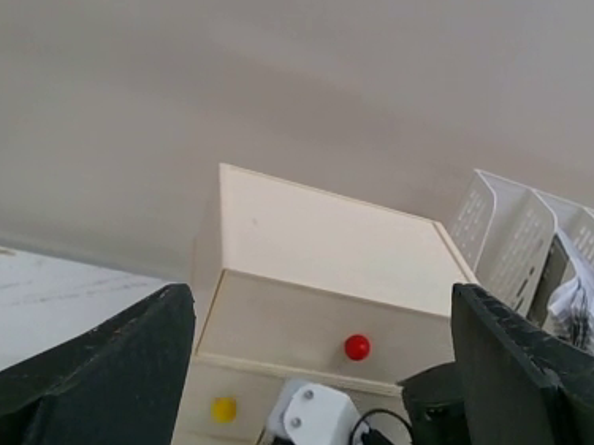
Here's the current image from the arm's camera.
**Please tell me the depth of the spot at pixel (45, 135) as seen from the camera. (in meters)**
About 0.718 metres.

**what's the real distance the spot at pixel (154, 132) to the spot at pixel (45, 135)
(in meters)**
About 0.120 metres.

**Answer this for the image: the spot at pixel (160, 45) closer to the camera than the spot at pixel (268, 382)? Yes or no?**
No.

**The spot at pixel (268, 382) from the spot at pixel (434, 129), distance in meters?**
About 0.432 metres.

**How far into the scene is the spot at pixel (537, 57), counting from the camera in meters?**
About 0.738 metres.

